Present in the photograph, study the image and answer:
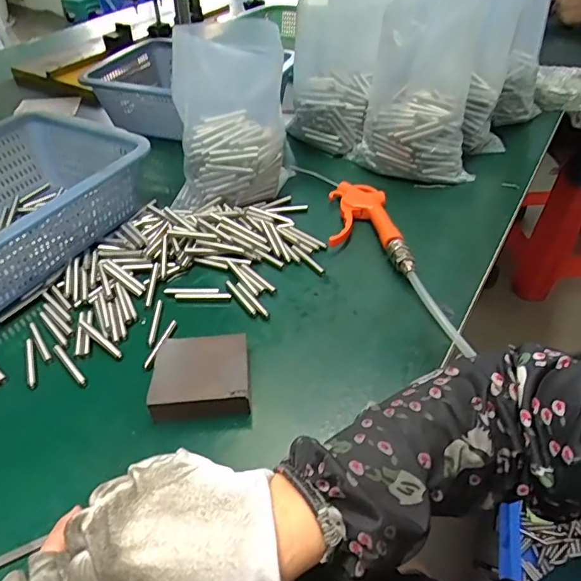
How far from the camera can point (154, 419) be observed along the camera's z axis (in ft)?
1.309

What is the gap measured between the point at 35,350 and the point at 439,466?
0.380 meters

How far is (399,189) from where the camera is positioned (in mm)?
673

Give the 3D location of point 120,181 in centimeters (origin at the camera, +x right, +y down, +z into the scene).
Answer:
(-20.5, -13.2, 58.1)

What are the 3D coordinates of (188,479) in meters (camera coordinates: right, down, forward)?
(-0.053, 0.099, 0.251)

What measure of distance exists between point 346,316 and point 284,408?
4.99 inches

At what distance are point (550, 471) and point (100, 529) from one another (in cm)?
23.6

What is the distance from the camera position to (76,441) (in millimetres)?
388

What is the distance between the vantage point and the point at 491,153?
0.739 metres

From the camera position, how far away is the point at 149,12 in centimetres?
114.8

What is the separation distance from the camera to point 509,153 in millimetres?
742

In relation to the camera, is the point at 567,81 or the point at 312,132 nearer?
the point at 312,132

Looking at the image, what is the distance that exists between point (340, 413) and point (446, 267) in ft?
1.041

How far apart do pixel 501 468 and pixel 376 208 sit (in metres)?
0.378

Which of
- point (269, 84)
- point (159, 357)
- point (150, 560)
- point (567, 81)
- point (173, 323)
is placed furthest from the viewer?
point (567, 81)

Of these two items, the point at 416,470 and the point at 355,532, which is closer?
the point at 355,532

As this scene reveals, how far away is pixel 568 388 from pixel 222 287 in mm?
341

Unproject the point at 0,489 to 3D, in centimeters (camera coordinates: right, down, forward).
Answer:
(-21.7, 14.9, 35.8)

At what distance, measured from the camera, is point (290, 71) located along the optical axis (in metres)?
0.713

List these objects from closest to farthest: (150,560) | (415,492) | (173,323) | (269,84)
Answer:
(150,560)
(415,492)
(173,323)
(269,84)

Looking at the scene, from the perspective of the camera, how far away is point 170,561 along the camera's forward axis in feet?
0.710

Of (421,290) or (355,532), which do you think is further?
(421,290)

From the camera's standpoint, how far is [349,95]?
2.340 feet
